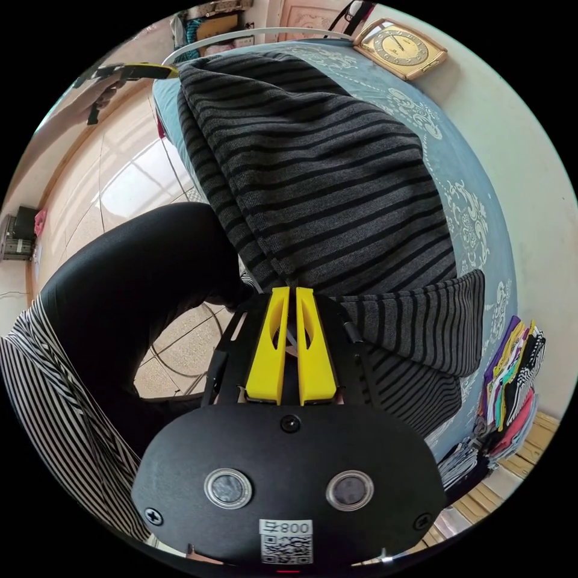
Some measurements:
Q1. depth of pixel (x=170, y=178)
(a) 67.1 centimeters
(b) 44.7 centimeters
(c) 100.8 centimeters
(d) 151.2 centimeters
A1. a

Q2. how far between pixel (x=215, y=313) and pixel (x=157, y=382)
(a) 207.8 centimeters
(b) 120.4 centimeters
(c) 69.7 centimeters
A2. c

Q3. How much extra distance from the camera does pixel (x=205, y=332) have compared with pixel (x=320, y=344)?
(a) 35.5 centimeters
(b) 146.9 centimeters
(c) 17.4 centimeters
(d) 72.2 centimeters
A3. d

